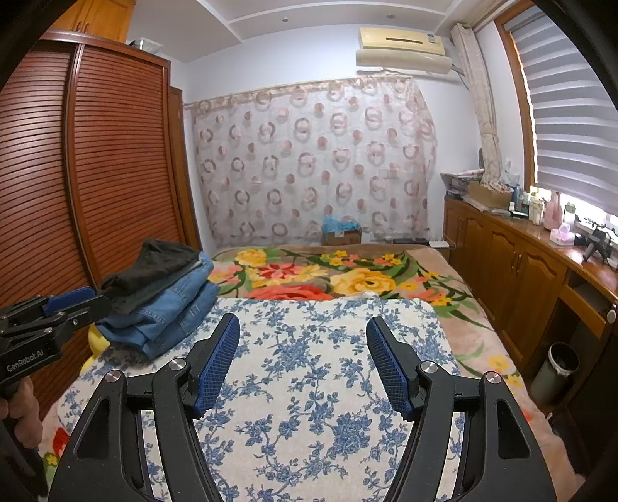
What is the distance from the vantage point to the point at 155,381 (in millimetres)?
63

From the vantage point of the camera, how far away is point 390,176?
1.939 m

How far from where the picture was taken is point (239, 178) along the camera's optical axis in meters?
2.142

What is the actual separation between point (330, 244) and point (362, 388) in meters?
1.708

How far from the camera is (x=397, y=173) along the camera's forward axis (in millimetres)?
1914

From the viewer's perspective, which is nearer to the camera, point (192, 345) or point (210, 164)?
point (192, 345)

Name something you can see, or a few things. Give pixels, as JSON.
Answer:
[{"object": "bin", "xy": [559, 366]}]

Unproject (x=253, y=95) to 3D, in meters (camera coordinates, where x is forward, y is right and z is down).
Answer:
(1.829, -0.463, -1.492)

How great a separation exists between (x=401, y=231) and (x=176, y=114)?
2.471 meters

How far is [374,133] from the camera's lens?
1828 mm

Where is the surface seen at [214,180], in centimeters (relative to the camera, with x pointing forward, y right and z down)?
(217.3, -87.3, -75.0)

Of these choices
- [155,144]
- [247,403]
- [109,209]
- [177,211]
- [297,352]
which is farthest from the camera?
[177,211]

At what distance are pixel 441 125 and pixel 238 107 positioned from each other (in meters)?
1.904

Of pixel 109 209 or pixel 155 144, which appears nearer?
pixel 109 209

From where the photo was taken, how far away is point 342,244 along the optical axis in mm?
1972

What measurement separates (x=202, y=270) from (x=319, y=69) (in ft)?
6.900

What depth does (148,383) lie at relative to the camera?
65mm

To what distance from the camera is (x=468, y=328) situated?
68.6 cm
